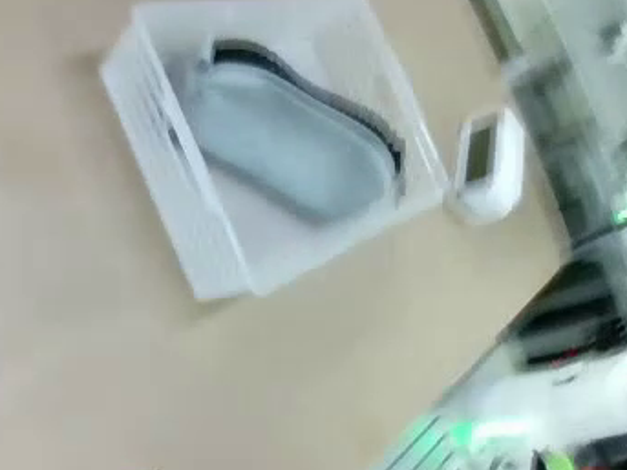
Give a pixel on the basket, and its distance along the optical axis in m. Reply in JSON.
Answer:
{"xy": [152, 141], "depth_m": 0.464}

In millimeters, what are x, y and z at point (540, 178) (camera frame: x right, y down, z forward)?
(371, -96, 1045)

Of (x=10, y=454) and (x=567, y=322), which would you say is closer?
(x=10, y=454)

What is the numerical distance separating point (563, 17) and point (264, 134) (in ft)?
5.286

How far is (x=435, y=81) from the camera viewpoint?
0.855m

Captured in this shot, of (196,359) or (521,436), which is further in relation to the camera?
(521,436)

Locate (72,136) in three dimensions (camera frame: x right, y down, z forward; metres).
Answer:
(-0.171, -0.072, 0.450)

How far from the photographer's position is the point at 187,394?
0.460 metres

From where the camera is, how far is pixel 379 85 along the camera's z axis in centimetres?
62.0

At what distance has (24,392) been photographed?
374mm

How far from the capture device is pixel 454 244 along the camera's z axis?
780 millimetres

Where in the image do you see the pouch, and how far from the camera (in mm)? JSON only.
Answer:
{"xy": [280, 147], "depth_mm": 525}

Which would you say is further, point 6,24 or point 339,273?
point 339,273

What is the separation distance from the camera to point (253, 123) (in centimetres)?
50.5

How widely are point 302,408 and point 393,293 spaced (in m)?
0.179

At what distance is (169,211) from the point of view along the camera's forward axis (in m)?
0.479

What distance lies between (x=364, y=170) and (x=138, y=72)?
0.657 ft

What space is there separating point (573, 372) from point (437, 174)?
42.7cm

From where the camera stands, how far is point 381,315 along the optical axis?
64.3 cm
